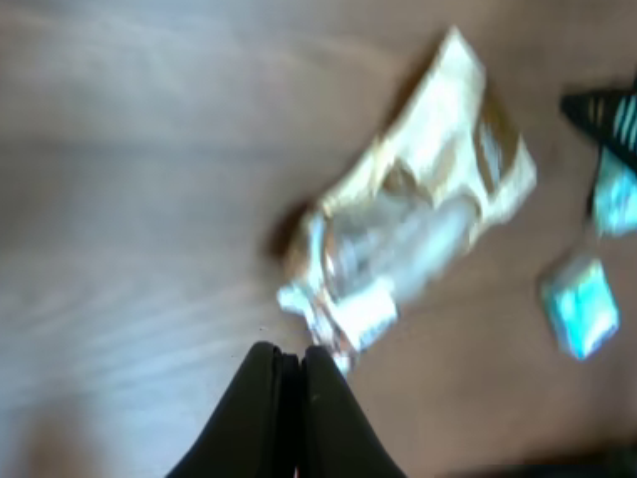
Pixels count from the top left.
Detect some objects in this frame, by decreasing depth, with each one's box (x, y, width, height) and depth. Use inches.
- small teal packet: [541, 255, 78, 106]; 18.3 in
- crumpled plastic wrapper: [278, 29, 258, 343]; 14.2 in

